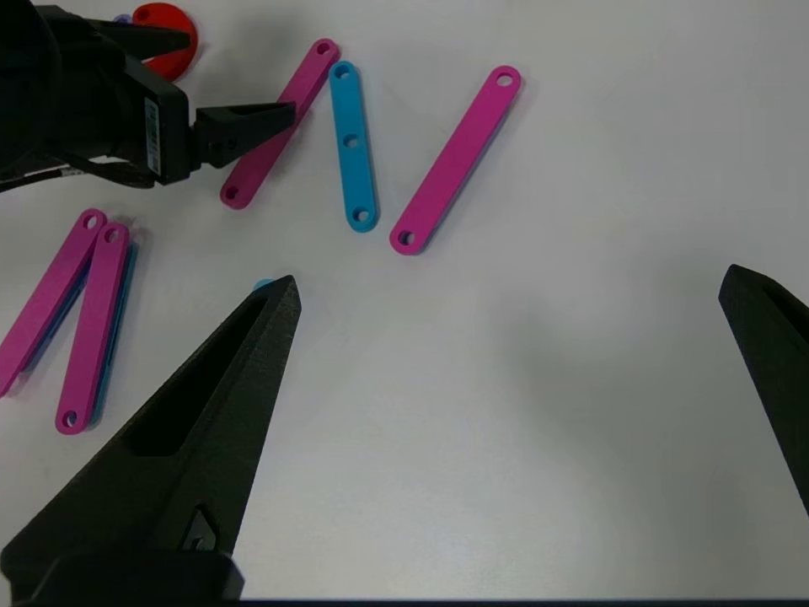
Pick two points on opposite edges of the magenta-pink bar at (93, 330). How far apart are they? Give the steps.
Physical size ≈ 12.9 cm
Opposite edges: (70, 434), (117, 223)
Size in pixels = √((117 − 70)² + (434 − 223)²) = 216 px
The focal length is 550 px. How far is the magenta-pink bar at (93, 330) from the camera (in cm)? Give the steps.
Distance from the camera = focal length × physical size ÷ size in pixels = 550 × 12.9 ÷ 216 = 32.8 cm
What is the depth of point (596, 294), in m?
0.297
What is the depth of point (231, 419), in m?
0.095
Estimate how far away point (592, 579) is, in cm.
26.0
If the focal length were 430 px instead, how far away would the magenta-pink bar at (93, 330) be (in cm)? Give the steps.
Distance from the camera = focal length × physical size ÷ size in pixels = 430 × 12.9 ÷ 216 = 25.7 cm
